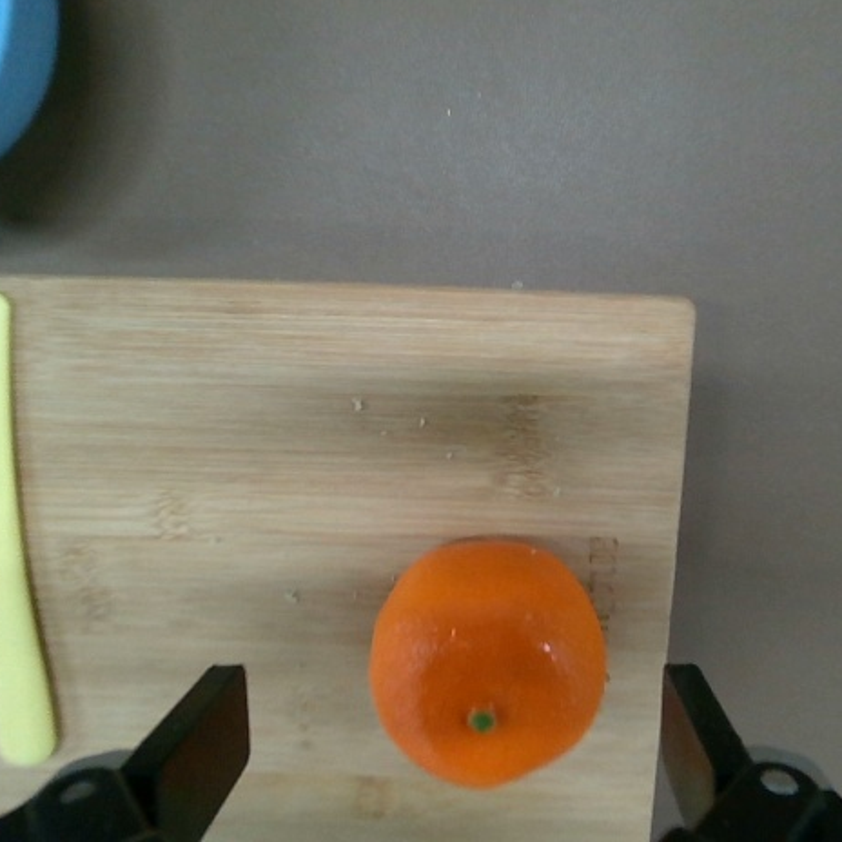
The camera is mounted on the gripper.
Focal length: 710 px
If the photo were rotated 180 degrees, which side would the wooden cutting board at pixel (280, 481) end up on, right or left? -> right
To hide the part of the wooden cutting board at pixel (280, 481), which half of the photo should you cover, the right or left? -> left
